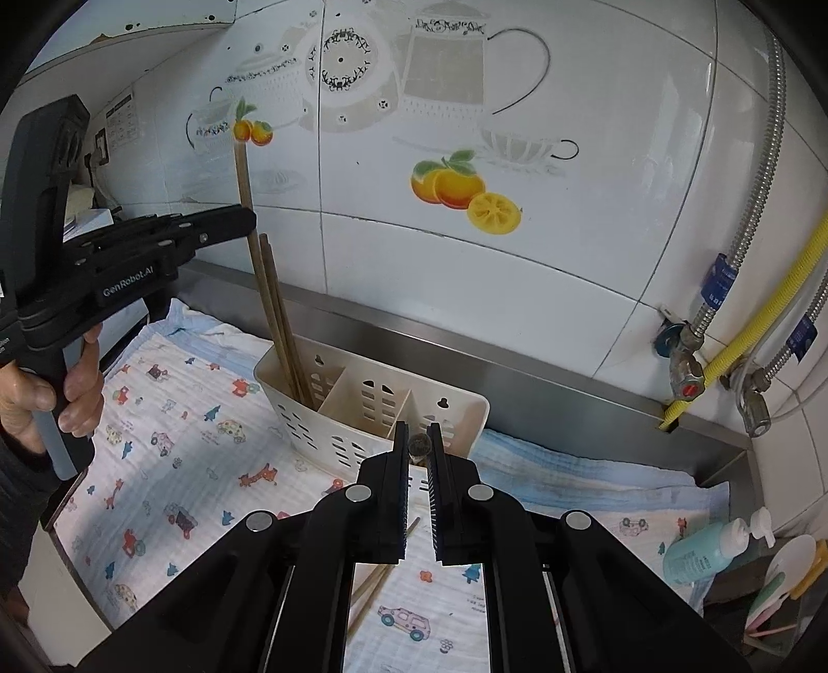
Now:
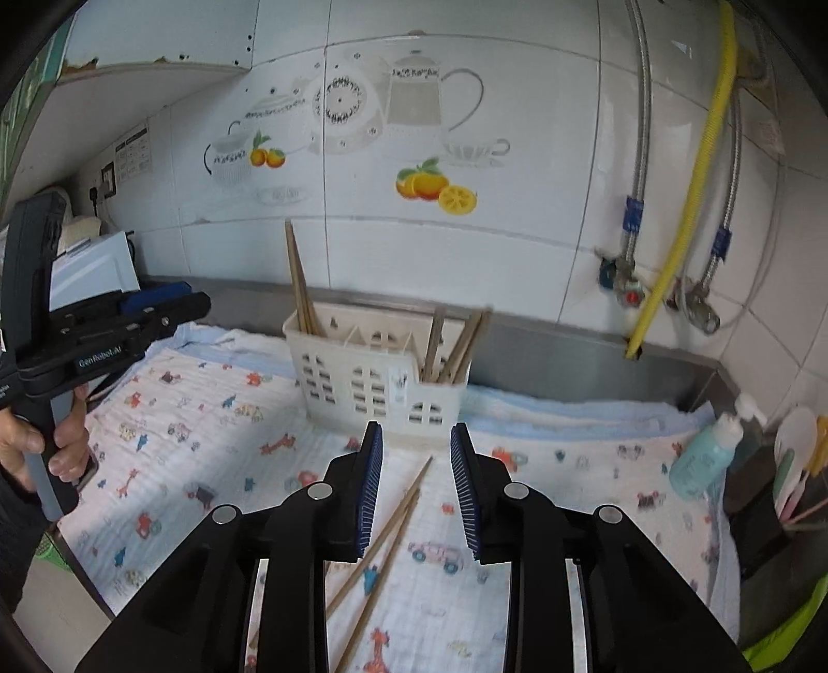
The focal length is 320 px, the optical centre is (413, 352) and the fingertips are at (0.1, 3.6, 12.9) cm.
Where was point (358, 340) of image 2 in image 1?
[347, 386]
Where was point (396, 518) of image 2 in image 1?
[371, 581]
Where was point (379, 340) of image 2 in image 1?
[372, 388]
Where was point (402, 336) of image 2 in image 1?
[400, 391]
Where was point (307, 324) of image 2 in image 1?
[288, 358]
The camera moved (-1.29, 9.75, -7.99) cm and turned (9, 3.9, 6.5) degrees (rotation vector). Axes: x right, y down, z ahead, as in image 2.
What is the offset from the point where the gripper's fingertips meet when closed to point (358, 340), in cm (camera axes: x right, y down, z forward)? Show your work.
Match in image 1: (347, 386)
Lens distortion: small
Corrected for the turn = (347, 386) rotated by (-9, -3.9, -6.5) degrees = (329, 448)
Parallax in y = 448 - 340 = 108 px
Pixels from centre = 448 - 352 = 96 px
Depth = (focal length · move down - pixels from centre · move ahead) / parallax = (320 · 9.75 - 96 · (-7.99)) / 108 = (3120 - (-767.04)) / 108 = 3887.04 / 108 = 36.0 cm
Right of the camera = (x - centre x) · depth / focal length = (358 - 413) · 36.0 / 320 = -6.2 cm
Down from the camera = (y - centre y) · depth / focal length = (340 - 352) · 36.0 / 320 = -1.4 cm
Offset = (right, down, depth) - fingertips = (-6.2, -1.4, 36.0) - (0.1, 3.6, 12.9) = (-6.3, -5.0, 23.1) cm
Between the fingers? no
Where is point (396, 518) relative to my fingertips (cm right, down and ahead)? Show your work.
Match in image 1: (371, 581)
Lens distortion: too large to triangulate
Depth ≈ 29.2 cm
Right of the camera ≈ -1.7 cm
Down from the camera ≈ 16.9 cm
Offset = (right, down, depth) - fingertips = (-1.7, 16.9, 29.2) - (0.1, 3.6, 12.9) = (-1.8, 13.3, 16.3) cm
Between the fingers? no
